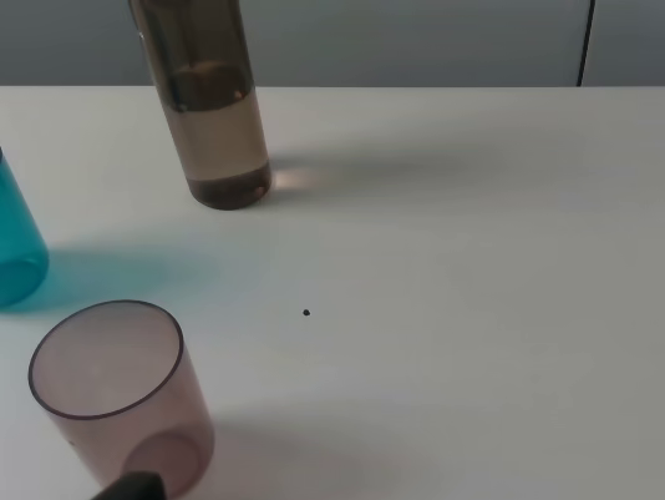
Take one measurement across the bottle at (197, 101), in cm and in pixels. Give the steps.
Actual span ≈ 6.1 cm
Edge pixels: (164, 108), (254, 91)
Span in the image = √((254 - 164)² + (108 - 91)²) = 92 px
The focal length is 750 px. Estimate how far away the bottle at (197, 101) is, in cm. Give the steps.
Depth = focal length × actual span / span in the image = 750 × 6.1 / 92 = 49.7 cm
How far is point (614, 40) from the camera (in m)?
0.735
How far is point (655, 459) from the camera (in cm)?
39.7
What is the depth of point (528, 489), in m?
0.386
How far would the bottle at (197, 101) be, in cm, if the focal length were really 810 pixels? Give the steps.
Depth = focal length × actual span / span in the image = 810 × 6.1 / 92 = 53.7 cm
